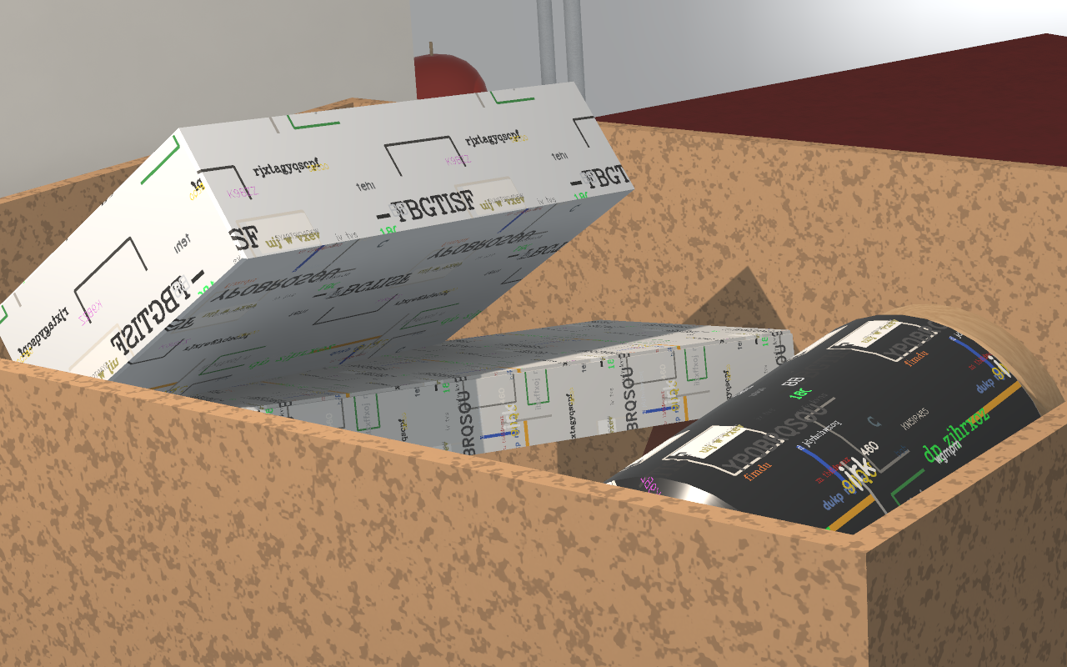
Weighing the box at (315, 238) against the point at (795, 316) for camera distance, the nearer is the box at (315, 238).
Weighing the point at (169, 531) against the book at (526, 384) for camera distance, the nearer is the point at (169, 531).
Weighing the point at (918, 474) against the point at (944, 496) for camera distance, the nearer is the point at (944, 496).
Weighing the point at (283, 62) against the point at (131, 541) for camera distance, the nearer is the point at (131, 541).
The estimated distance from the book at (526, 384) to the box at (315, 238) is 8.6 centimeters.
